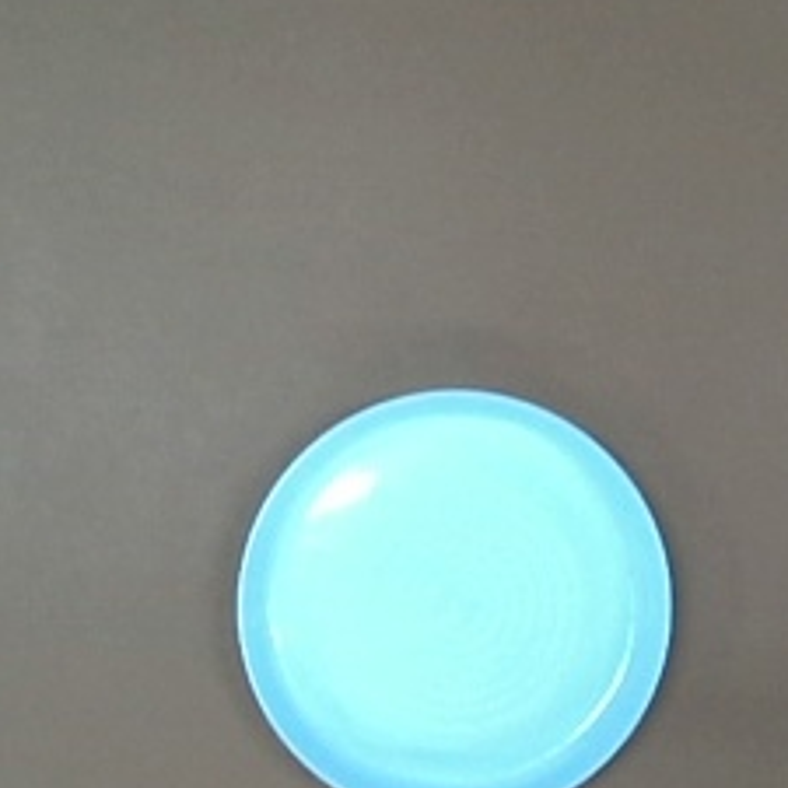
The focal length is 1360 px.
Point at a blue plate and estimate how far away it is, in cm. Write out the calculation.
Pixel: (457, 604)
Endpoints: (236, 607), (674, 607)
Size in pixels = 674 - 236 = 438 px
Physical size ≈ 18.8 cm
Distance = focal length · physical size / size in pixels = 1360 · 18.8 / 438 = 58.4 cm
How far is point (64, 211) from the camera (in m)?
0.59
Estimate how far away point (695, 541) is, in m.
0.60
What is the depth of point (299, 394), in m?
0.60
